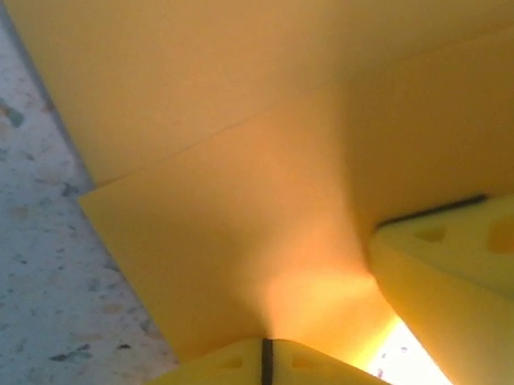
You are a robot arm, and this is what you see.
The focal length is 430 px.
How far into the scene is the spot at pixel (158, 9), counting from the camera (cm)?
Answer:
7.1
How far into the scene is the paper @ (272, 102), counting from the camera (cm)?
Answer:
8.1
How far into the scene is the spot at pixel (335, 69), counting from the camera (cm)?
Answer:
8.3
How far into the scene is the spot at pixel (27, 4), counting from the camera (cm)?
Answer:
6.4
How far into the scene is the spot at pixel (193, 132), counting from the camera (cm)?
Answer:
7.8
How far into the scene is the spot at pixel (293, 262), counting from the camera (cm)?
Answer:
9.0
